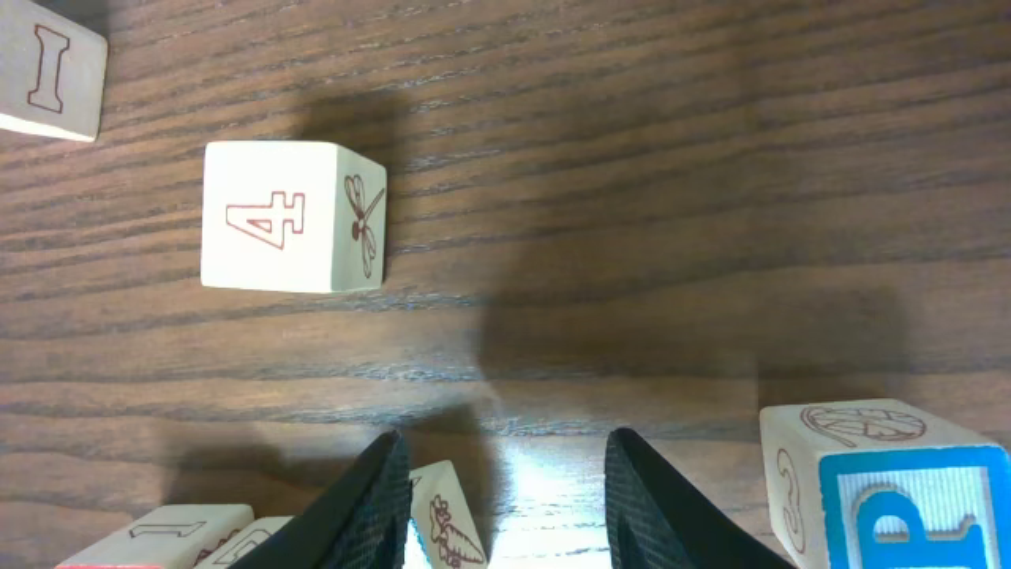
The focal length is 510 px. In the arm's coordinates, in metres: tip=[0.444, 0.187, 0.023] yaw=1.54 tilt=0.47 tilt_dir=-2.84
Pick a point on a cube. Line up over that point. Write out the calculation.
Cube: pixel (54, 54)
Where the gripper would land: (522, 424)
Gap right in the picture: about -0.119 m
Gap up in the picture: about 0.092 m
Picture right, in the arm's axes = (cos(yaw), sin(yaw)) = (cos(1.54), sin(1.54)) = (0.031, 1.000)
Picture up, in the arm's axes = (-sin(yaw), cos(yaw)) = (-1.000, 0.031)
Move = gap right * picture right + gap up * picture up = -0.119 * (0.031, 1.000) + 0.092 * (-1.000, 0.031) = (-0.096, -0.116) m
Target = tip + move = (0.444, 0.187) + (-0.096, -0.116) = (0.348, 0.071) m
Length of the move = sqrt((-0.096)^2 + (-0.116)^2) = 0.151 m
Lined up to begin with (within 0.02 m)? 0.151 >= 0.02, so no
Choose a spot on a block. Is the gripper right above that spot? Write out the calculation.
Block: pixel (293, 192)
Where the gripper would land: (522, 424)
Gap right in the picture: about -0.043 m
Gap up in the picture: about 0.053 m
Picture right, in the arm's axes = (cos(yaw), sin(yaw)) = (cos(1.54), sin(1.54)) = (0.031, 1.000)
Picture up, in the arm's axes = (-sin(yaw), cos(yaw)) = (-1.000, 0.031)
Move = gap right * picture right + gap up * picture up = -0.043 * (0.031, 1.000) + 0.053 * (-1.000, 0.031) = (-0.054, -0.041) m
Target = tip + move = (0.444, 0.187) + (-0.054, -0.041) = (0.390, 0.146) m
Length of the move = sqrt((-0.054)^2 + (-0.041)^2) = 0.068 m
Lined up (within 0.02 m)? 0.068 >= 0.02, so no
